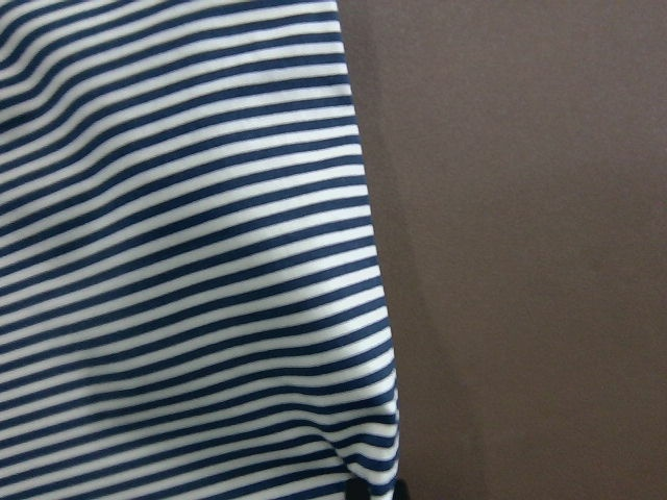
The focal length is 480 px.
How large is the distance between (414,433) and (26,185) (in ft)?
0.470

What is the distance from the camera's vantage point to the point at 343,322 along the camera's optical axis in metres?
0.135

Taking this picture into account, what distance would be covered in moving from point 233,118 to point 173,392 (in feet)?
0.274

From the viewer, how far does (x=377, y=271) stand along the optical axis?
0.464 ft

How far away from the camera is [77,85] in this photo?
141mm

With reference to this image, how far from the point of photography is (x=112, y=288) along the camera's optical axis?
14.4 cm

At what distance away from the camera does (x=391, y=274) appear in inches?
6.07

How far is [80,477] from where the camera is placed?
14.6 cm

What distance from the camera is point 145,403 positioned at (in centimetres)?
14.6

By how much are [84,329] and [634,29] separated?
192 millimetres

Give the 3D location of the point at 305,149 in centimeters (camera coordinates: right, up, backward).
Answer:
(-0.9, 2.9, -14.2)

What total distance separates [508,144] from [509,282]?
0.044m

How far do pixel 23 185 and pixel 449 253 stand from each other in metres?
0.133

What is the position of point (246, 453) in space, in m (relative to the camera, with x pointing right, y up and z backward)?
(-0.027, -0.063, -0.147)

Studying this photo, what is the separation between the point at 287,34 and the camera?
5.67 inches

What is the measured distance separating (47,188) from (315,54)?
91mm

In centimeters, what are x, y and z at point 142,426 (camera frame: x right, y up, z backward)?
(-5.9, -5.5, -14.8)

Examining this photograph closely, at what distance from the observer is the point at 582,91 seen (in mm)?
149
